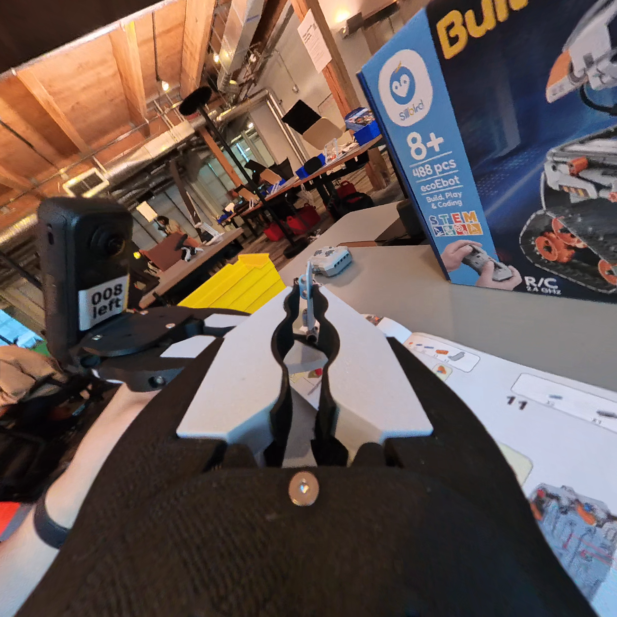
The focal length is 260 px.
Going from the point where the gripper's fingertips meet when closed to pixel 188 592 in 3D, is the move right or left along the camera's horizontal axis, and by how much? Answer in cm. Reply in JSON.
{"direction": "left", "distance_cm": 1.6}

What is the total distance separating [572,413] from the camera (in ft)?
0.50

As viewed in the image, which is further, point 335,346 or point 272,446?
point 272,446

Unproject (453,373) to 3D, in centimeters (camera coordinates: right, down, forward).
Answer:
(11.8, 5.2, 20.9)

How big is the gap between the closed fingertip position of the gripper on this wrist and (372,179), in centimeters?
382.8

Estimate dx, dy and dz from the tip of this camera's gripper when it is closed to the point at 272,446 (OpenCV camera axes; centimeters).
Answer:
(-3.2, 14.6, 9.5)

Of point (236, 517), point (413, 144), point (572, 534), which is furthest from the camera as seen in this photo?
point (413, 144)

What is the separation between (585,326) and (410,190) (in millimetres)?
172

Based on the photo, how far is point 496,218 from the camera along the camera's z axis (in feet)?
0.66

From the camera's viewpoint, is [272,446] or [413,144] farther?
[272,446]

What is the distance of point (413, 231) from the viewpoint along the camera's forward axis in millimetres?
424

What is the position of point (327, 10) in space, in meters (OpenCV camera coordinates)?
(0.344, -5.269, 4.582)

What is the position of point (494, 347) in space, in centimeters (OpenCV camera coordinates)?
(15.2, 3.2, 21.2)

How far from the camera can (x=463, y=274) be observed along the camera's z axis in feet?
0.89

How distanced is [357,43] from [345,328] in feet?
23.08

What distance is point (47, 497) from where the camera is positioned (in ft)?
0.54

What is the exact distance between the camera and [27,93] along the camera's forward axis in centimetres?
347.5

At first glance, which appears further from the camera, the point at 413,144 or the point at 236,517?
the point at 413,144

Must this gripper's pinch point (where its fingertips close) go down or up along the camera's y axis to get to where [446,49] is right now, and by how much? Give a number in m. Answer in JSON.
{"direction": "up", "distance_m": 0.139}

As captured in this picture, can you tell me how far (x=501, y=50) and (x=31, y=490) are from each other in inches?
122.54

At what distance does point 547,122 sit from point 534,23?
0.04 metres

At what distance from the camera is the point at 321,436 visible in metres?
0.24

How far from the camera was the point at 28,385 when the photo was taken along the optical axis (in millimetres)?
2371

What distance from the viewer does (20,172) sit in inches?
185.23

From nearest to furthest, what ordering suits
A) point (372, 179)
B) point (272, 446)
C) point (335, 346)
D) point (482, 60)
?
point (335, 346) → point (482, 60) → point (272, 446) → point (372, 179)

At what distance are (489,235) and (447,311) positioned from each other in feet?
0.27

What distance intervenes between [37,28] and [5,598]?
3139mm
